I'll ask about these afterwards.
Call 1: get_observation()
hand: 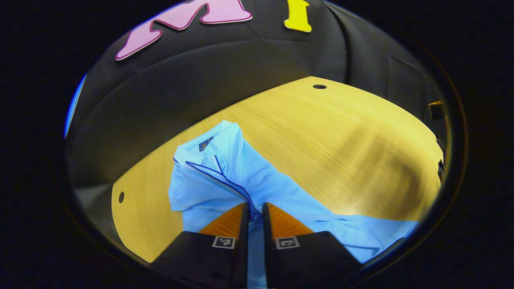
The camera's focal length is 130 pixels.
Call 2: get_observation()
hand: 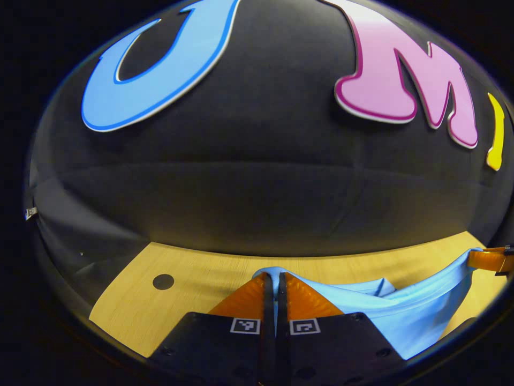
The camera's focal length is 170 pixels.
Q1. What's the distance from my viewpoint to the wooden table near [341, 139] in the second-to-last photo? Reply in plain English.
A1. The camera is separated from the wooden table near [341, 139] in the second-to-last photo by 19.4 cm.

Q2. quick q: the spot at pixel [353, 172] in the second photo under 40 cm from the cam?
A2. Yes

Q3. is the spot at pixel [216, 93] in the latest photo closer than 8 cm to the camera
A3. No

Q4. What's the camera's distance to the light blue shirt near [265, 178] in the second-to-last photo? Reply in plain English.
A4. Seen from the camera, the light blue shirt near [265, 178] in the second-to-last photo lies at a depth of 18.1 cm.

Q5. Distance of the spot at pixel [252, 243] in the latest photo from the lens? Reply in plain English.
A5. From the lens, the spot at pixel [252, 243] in the latest photo is about 31.6 cm away.

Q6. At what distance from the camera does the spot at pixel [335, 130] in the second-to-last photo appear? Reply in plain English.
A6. Measured from the camera, the spot at pixel [335, 130] in the second-to-last photo is 21.4 cm away.

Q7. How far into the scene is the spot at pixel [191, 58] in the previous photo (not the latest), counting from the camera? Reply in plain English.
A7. From where the picture was taken, the spot at pixel [191, 58] in the previous photo (not the latest) is about 20.8 cm away.

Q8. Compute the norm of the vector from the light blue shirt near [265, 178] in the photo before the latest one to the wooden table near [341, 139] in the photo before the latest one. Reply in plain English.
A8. The real-world distance between the light blue shirt near [265, 178] in the photo before the latest one and the wooden table near [341, 139] in the photo before the latest one is approximately 15.5 cm.

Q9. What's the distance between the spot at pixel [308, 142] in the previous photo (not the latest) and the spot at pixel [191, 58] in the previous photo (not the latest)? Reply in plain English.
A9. Measured in 3D, the distance from the spot at pixel [308, 142] in the previous photo (not the latest) to the spot at pixel [191, 58] in the previous photo (not the latest) is 33.6 cm.

